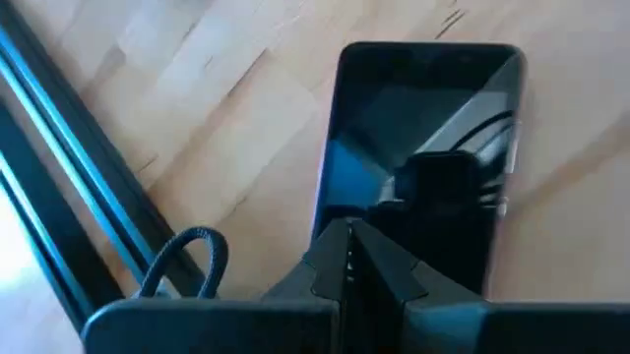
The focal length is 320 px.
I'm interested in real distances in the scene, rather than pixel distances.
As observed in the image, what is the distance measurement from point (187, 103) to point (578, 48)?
0.188 metres

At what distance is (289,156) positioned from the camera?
0.164 metres

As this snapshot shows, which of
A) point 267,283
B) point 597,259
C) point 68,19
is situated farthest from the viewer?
point 68,19

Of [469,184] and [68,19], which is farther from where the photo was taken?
[68,19]

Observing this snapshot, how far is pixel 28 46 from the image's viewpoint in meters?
0.222

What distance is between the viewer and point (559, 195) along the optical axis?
125mm

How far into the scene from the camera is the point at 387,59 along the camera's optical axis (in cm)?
14.1

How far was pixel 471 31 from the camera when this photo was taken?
136 millimetres

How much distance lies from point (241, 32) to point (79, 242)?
167mm

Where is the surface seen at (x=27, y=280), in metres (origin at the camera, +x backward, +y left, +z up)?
(-0.222, 0.204, -0.071)

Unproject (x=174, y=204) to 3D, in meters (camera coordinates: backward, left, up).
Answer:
(-0.188, 0.084, -0.014)

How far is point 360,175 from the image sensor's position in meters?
0.144

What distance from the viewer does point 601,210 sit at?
121 mm

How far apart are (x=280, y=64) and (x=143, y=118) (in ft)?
0.315

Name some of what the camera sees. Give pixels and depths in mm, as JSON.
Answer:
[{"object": "black phone", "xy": [423, 128], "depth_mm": 136}]

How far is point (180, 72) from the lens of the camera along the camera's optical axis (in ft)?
0.612

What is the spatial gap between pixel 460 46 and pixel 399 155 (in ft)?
0.168

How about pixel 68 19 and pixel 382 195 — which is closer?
pixel 382 195
